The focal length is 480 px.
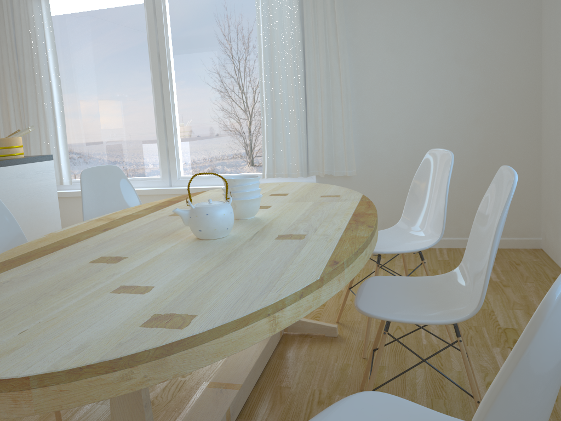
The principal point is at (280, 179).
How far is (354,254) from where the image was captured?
4.26ft

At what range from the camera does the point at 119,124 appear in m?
4.53

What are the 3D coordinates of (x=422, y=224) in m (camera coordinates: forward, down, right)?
(2.43, 0.22, 0.71)

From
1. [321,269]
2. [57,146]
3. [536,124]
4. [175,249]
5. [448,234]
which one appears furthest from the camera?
[57,146]

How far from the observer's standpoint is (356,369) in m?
2.10

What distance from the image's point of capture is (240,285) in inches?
42.7

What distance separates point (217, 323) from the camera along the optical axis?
89 cm

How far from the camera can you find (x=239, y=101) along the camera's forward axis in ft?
13.8

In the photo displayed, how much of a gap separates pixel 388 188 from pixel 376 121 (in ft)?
1.78

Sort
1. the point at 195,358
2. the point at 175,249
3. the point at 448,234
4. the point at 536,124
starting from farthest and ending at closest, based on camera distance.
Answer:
the point at 448,234 > the point at 536,124 > the point at 175,249 > the point at 195,358

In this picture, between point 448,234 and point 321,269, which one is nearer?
point 321,269

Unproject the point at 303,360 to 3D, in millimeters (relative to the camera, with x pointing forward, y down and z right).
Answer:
(2200, 821, 103)

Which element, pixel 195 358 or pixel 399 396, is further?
pixel 399 396

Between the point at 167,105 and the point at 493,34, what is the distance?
272cm

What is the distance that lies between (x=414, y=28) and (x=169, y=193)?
2468 mm

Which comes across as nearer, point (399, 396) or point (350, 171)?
point (399, 396)

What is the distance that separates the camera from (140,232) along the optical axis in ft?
5.64

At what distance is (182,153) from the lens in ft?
14.5

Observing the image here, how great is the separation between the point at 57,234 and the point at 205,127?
264 cm

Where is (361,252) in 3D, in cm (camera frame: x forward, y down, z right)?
(136, 21, 23)

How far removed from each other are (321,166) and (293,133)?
348mm

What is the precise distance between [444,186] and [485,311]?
32.7 inches

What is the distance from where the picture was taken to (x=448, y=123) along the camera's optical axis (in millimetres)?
3718
